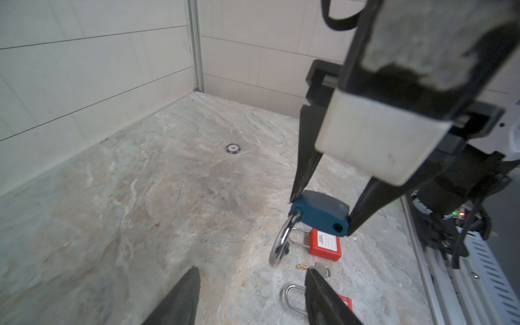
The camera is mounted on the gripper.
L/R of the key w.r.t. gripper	Right.
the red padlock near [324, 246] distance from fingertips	24.0 cm.
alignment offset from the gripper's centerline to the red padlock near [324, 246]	Right 12.1 cm / down 14.3 cm.
